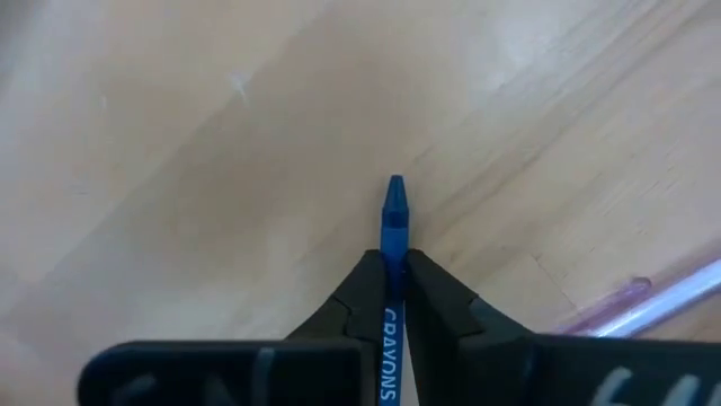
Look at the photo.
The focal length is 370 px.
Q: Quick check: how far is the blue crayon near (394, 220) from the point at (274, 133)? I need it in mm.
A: around 44 millimetres
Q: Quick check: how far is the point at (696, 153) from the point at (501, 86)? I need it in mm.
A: around 66 millimetres
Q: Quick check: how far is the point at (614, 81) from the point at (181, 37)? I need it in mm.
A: around 125 millimetres
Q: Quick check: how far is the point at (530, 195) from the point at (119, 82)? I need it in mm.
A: around 127 millimetres
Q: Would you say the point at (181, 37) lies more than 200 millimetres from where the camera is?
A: no
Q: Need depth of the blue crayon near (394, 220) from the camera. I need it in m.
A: around 0.102 metres
